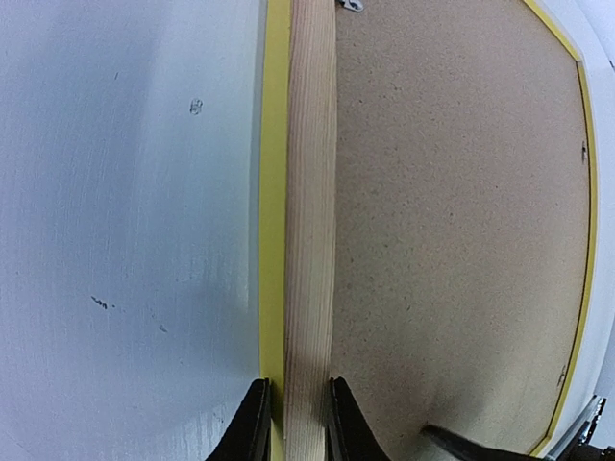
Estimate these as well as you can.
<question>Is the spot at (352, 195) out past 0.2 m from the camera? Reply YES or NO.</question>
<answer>NO</answer>
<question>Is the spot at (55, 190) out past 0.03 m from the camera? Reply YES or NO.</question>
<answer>YES</answer>
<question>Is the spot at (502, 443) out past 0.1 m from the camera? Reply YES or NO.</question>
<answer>YES</answer>
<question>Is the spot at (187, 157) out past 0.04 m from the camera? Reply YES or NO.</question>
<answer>YES</answer>
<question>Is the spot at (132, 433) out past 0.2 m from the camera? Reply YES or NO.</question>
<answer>NO</answer>
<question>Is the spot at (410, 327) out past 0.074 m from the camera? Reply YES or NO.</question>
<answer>YES</answer>
